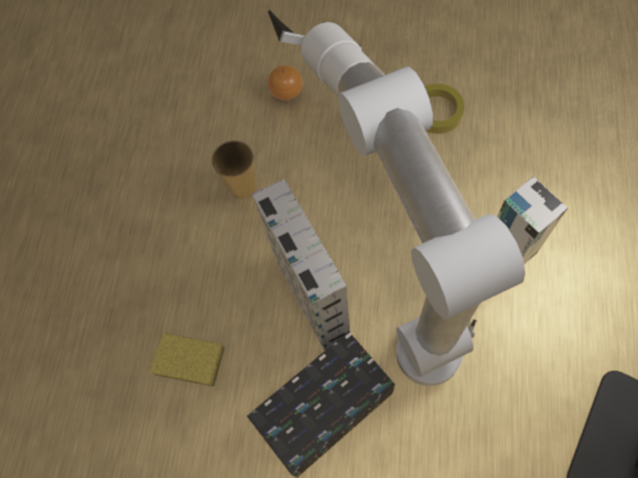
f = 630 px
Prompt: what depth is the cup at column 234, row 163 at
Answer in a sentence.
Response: Its depth is about 4.0 feet.

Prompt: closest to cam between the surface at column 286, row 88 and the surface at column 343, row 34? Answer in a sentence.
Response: It looks like the surface at column 343, row 34 is nearer.

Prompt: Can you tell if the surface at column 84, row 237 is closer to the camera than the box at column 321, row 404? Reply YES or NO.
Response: NO

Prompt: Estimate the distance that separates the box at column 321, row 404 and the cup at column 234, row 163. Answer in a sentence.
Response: The distance is about 1.6 feet.

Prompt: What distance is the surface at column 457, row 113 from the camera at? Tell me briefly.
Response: Close to 4.1 feet.

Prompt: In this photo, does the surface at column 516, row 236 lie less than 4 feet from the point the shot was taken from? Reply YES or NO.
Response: YES

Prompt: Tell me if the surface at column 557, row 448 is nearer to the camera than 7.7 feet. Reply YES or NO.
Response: YES

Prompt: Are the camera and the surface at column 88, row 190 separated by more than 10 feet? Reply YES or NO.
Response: NO

